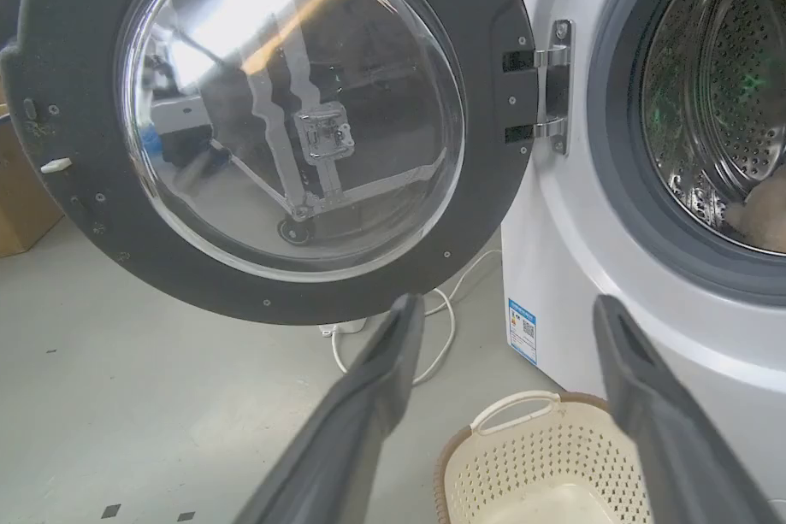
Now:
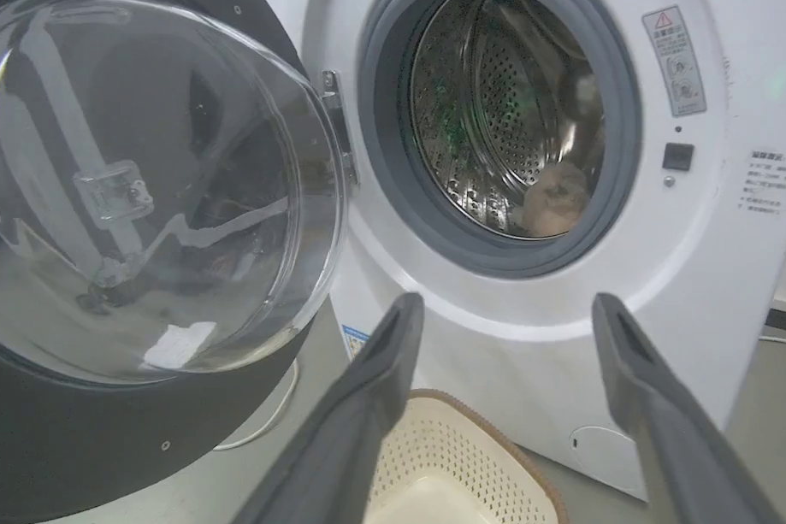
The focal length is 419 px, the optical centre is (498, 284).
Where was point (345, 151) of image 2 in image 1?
[558, 116]
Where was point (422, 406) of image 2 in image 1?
[581, 411]
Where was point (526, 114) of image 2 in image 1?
[768, 90]
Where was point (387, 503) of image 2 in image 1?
[526, 499]
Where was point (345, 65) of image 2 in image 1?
[587, 14]
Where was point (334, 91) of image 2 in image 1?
[566, 45]
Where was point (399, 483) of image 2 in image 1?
[542, 482]
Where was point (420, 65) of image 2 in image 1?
[676, 18]
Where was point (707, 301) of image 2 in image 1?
out of view
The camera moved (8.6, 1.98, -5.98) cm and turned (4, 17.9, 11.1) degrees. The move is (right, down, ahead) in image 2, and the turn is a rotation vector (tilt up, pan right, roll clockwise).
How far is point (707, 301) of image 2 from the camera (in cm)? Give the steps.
In image 1: out of view, so can't triangulate
Estimated depth ≈ 37.9 cm
